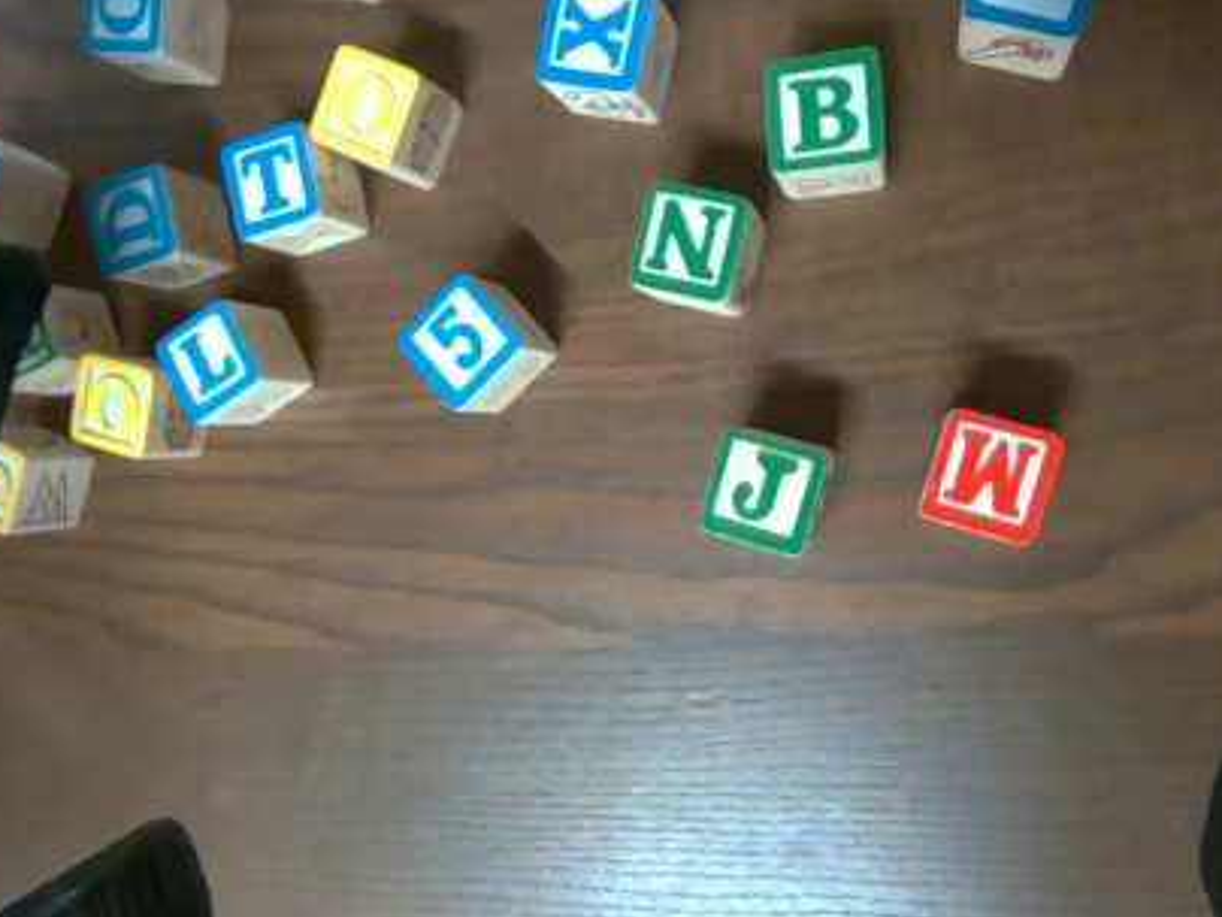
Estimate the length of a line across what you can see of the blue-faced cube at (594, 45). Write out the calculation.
Physical size: about 3.7 cm
Edge pixels: (544, 36), (672, 59)
Size in pixels = sqrt((672 - 544)^2 + (59 - 36)^2) = 130 px
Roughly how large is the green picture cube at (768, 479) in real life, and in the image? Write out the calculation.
Physical size: about 3.1 cm
Edge pixels: (750, 545), (781, 438)
Size in pixels = sqrt((781 - 750)^2 + (545 - 438)^2) = 111 px
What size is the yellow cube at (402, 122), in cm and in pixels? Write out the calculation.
Physical size: about 4.0 cm
Edge pixels: (324, 90), (453, 143)
Size in pixels = sqrt((453 - 324)^2 + (143 - 90)^2) = 139 px
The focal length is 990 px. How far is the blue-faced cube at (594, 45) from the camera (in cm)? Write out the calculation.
Depth = focal length * physical size / size in pixels = 990 * 3.7 / 130 = 28.2 cm
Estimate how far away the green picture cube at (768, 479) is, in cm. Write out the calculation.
Depth = focal length * physical size / size in pixels = 990 * 3.1 / 111 = 27.6 cm
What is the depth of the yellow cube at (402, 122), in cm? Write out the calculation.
Depth = focal length * physical size / size in pixels = 990 * 4.0 / 139 = 28.5 cm
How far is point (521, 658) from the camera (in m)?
0.325
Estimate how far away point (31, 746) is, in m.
0.379
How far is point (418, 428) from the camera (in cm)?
32.8
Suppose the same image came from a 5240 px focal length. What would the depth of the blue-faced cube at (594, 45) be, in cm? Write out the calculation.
Depth = focal length * physical size / size in pixels = 5240 * 3.7 / 130 = 149.1 cm
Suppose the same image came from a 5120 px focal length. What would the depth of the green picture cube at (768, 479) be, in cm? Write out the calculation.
Depth = focal length * physical size / size in pixels = 5120 * 3.1 / 111 = 143.0 cm
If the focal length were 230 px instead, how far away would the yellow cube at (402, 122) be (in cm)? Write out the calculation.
Depth = focal length * physical size / size in pixels = 230 * 4.0 / 139 = 6.6 cm
